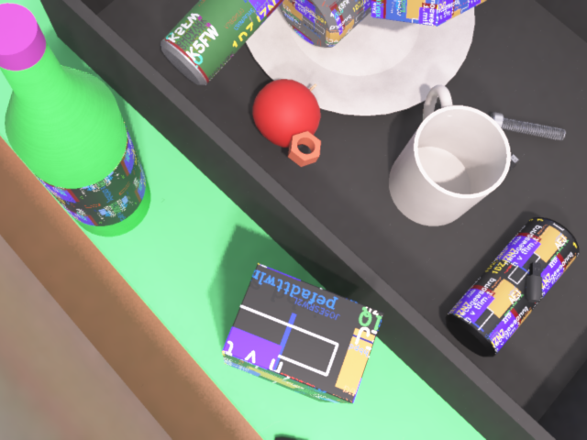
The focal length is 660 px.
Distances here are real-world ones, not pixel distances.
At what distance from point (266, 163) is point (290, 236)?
0.343 feet

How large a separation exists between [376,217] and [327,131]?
99mm

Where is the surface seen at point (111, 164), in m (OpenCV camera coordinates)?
(-0.129, -0.039, 0.469)

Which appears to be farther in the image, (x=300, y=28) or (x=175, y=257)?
(x=300, y=28)

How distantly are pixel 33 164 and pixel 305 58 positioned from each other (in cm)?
32.7

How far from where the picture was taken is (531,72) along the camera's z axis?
69.9 cm

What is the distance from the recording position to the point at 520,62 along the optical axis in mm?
701

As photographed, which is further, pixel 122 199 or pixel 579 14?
pixel 579 14

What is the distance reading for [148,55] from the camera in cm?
66.5

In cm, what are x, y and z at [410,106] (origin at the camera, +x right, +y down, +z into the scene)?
(11.4, -11.1, 65.2)

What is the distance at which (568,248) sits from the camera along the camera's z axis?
59.8cm

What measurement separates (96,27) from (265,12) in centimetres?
14.4

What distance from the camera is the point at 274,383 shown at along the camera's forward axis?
59.2cm

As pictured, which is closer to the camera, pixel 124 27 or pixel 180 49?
pixel 180 49

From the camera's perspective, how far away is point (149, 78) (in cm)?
53.3

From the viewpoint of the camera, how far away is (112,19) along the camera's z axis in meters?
0.672

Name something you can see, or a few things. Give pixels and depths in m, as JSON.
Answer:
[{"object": "bolt", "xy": [528, 127], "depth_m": 0.667}, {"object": "nut", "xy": [307, 140], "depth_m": 0.598}, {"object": "can", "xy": [507, 286], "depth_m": 0.583}, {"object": "bottle", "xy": [66, 126], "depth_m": 0.412}]

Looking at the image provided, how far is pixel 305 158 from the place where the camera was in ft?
1.923
